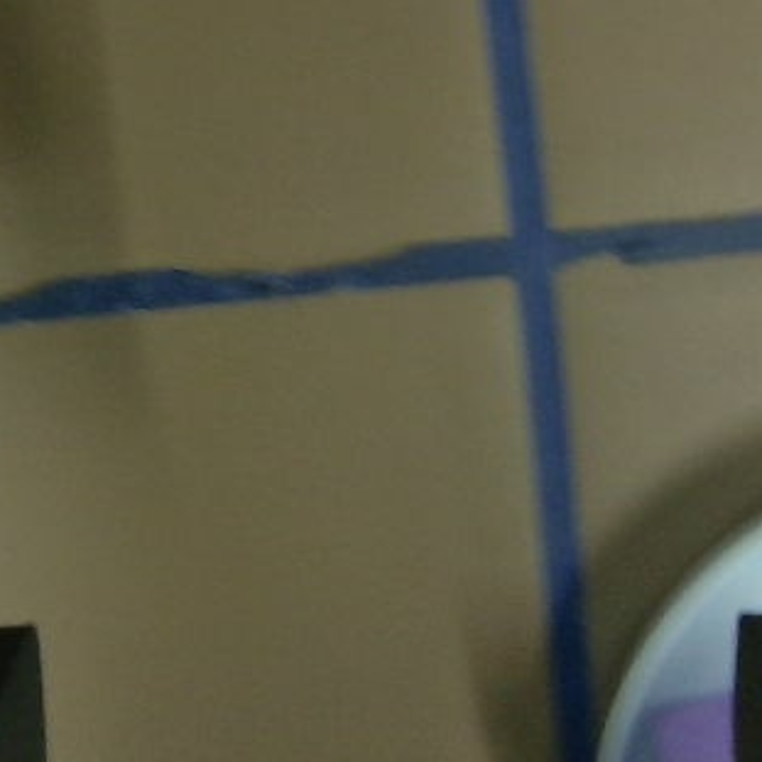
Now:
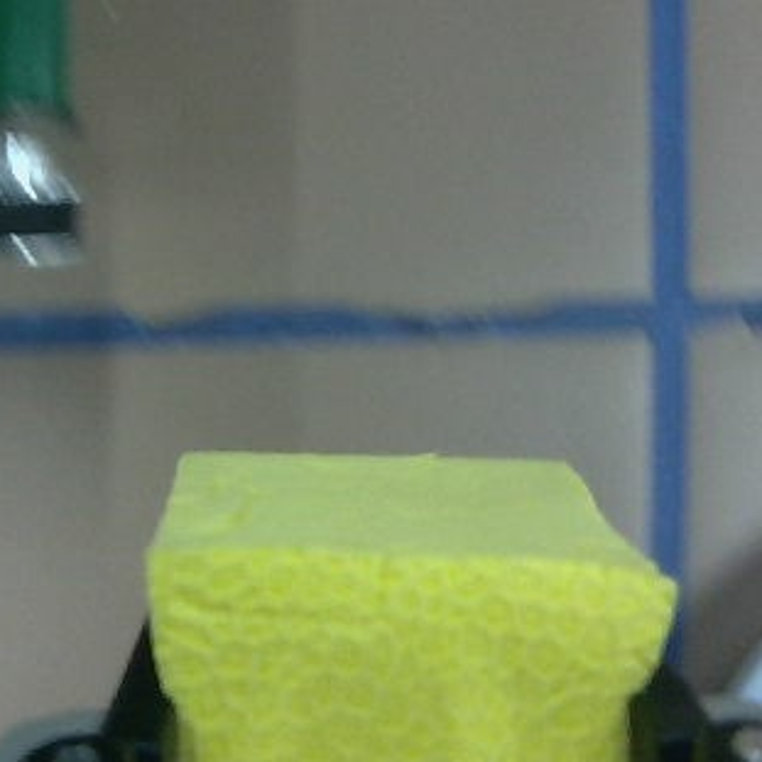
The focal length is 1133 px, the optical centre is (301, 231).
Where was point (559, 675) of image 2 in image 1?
moved
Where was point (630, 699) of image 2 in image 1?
on the gripper
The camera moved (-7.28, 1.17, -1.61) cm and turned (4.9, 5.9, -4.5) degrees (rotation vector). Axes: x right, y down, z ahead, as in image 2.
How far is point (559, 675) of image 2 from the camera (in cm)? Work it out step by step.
Same point in image 1: it moved, so can't triangulate
Depth ~ 12.2 cm
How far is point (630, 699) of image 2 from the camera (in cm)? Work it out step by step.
Same point in image 1: it moves with the camera, so can't triangulate
Depth ~ 12.4 cm
